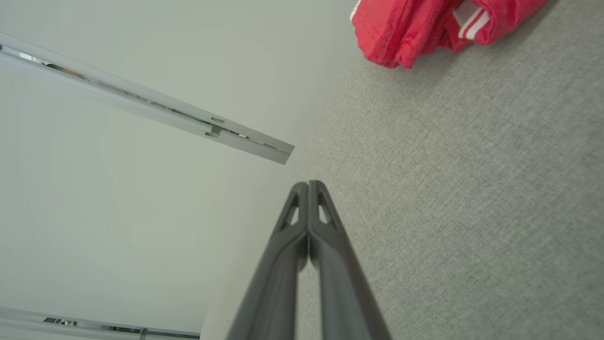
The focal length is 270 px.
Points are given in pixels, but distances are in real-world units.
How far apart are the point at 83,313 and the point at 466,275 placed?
1498mm

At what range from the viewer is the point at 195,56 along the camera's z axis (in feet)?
2.205

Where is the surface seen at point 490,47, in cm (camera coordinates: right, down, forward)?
(12.2, -7.9, 17.4)

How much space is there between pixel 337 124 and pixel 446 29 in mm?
159

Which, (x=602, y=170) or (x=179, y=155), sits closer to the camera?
(x=602, y=170)

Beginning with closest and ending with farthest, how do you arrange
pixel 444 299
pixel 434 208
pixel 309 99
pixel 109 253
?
pixel 444 299, pixel 434 208, pixel 309 99, pixel 109 253

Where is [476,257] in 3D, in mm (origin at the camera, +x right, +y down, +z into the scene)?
(92, 46, 144)

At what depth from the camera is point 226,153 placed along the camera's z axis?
32.50 inches

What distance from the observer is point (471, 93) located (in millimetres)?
176

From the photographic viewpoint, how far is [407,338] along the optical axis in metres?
0.163

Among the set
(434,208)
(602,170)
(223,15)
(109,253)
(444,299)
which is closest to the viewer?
(602,170)

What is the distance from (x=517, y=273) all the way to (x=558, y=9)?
0.470ft

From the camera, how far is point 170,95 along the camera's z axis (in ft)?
2.337

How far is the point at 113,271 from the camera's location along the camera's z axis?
3.322 ft

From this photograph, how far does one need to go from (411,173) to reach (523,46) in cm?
9.9

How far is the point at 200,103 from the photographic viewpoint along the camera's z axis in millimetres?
735

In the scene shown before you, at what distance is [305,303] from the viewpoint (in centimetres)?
25.9

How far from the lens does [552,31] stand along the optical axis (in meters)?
0.143

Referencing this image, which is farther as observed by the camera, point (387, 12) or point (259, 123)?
point (259, 123)

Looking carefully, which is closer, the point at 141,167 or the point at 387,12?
the point at 387,12

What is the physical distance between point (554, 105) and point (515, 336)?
111 millimetres

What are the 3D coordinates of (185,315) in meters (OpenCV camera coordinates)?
(-0.519, 0.651, 1.209)

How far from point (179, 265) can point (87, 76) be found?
718 millimetres
